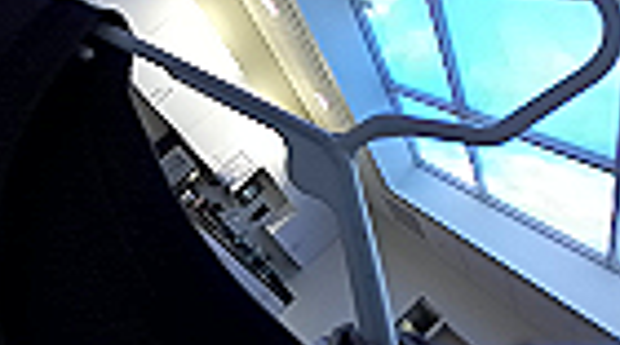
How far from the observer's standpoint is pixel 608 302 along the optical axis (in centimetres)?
319.0

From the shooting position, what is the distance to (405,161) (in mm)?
4714

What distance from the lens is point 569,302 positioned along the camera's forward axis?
3.295 m

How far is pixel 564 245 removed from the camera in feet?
11.812

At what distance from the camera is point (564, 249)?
11.765 ft

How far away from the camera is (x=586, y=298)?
10.723ft

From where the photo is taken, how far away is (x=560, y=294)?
336.1 cm

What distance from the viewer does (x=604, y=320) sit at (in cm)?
311.7

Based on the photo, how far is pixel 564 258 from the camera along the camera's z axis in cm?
354.1

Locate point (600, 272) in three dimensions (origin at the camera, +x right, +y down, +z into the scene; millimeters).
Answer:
(2407, 829, 3362)
